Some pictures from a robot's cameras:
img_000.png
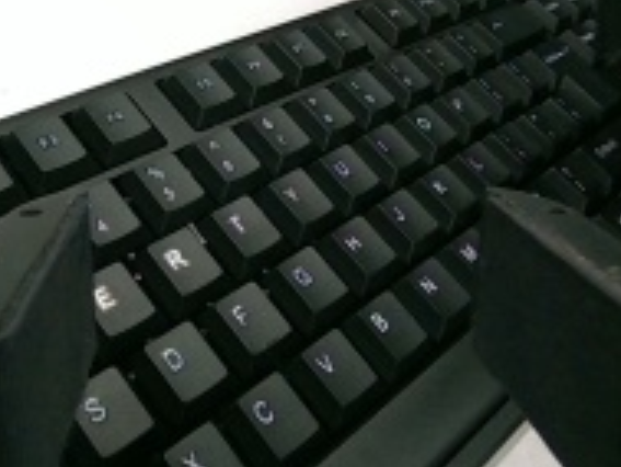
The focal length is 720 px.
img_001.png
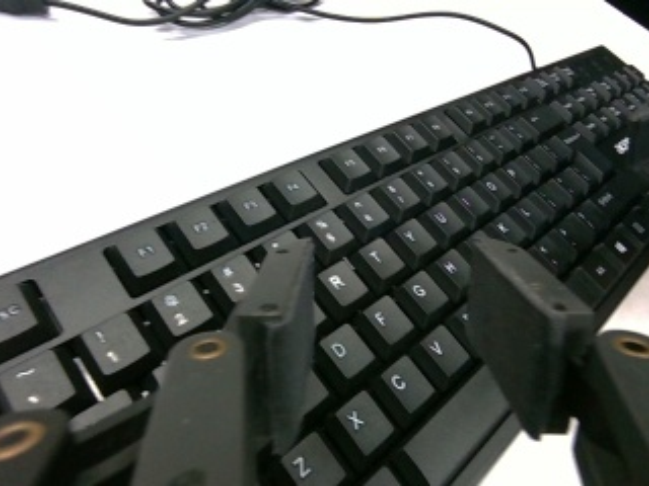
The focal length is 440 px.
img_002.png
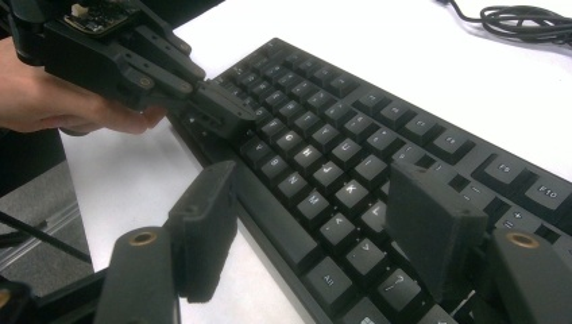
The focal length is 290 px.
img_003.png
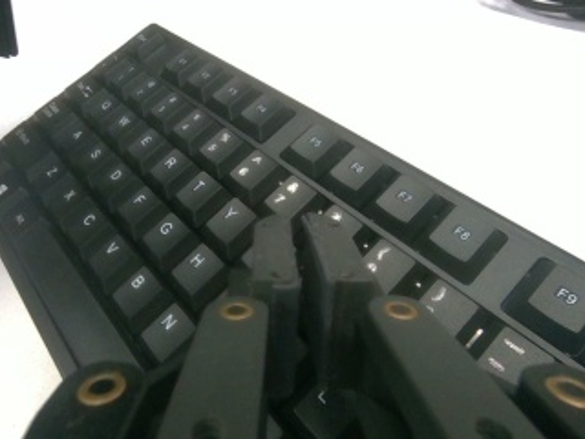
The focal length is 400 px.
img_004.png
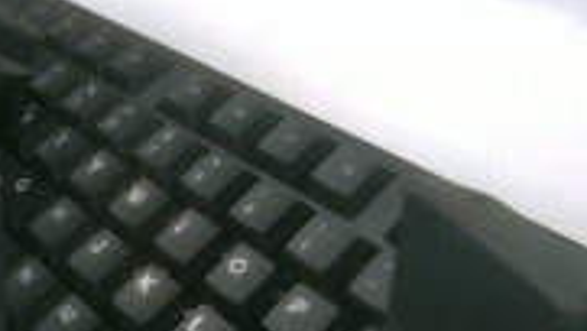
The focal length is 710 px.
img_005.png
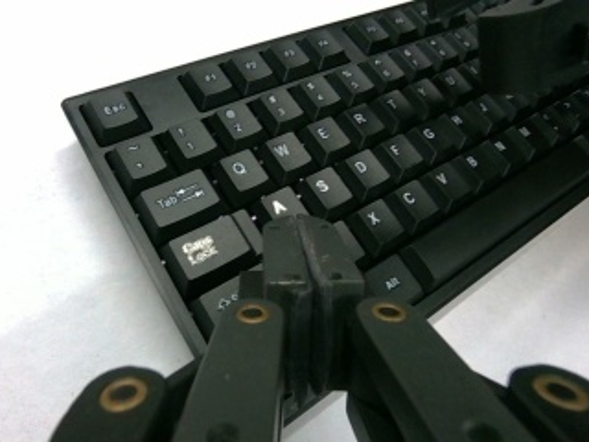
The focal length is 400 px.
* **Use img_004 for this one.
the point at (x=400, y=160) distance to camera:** 20 centimetres
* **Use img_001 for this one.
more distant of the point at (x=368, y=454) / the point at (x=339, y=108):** the point at (x=339, y=108)
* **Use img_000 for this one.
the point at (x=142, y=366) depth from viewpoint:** 14 centimetres
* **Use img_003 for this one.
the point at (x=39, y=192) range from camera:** 16 centimetres
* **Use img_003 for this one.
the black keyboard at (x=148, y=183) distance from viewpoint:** 15 centimetres
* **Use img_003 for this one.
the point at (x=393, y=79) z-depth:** 19 centimetres
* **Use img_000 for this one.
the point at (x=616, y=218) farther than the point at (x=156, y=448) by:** 9 centimetres
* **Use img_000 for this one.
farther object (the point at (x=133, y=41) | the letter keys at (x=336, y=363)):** the point at (x=133, y=41)
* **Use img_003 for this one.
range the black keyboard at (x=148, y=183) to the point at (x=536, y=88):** 16 centimetres
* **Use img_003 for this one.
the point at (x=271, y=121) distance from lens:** 15 centimetres
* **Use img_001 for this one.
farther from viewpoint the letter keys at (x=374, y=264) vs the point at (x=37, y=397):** the letter keys at (x=374, y=264)
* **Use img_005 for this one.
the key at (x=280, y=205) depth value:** 13 centimetres
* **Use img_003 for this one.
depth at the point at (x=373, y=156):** 14 centimetres
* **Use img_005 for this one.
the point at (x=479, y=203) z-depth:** 16 centimetres
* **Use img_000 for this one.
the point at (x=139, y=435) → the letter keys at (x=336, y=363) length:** 5 centimetres
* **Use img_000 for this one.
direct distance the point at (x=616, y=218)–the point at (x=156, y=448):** 16 centimetres
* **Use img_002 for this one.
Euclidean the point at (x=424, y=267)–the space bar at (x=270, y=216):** 10 centimetres
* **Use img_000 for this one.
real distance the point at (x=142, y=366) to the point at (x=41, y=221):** 6 centimetres
